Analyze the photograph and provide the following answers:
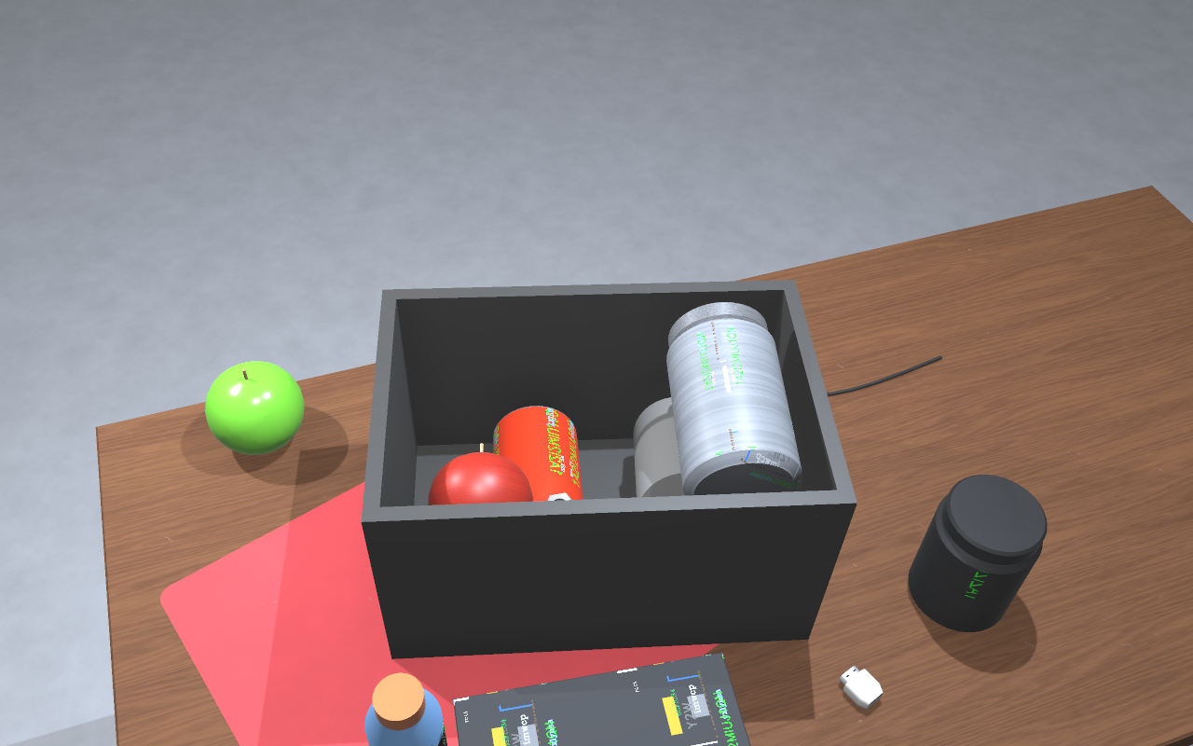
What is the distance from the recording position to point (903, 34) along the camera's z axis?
8.762 feet

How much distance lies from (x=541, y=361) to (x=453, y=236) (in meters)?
1.329

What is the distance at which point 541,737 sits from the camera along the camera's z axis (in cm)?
63.9

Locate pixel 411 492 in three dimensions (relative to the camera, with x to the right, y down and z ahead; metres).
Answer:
(-0.143, 0.092, 0.839)

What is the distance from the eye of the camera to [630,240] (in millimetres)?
2123

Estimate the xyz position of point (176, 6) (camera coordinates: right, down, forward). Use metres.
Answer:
(-1.023, -0.894, 2.652)

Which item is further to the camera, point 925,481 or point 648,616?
point 925,481

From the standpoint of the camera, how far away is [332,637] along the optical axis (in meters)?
0.781

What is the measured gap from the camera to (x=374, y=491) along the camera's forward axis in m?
0.660

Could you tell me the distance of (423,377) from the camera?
835mm

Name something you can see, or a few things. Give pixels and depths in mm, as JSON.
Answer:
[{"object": "plug", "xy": [861, 687], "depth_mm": 754}, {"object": "bottle", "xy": [404, 714], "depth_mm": 632}]

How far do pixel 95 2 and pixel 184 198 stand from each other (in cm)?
84.0

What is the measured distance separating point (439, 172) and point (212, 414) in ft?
4.809

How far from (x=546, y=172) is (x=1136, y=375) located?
146.6cm

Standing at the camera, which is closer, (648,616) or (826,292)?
(648,616)

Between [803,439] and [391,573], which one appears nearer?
[391,573]

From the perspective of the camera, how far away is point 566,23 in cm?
265.5

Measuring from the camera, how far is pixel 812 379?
0.734 meters
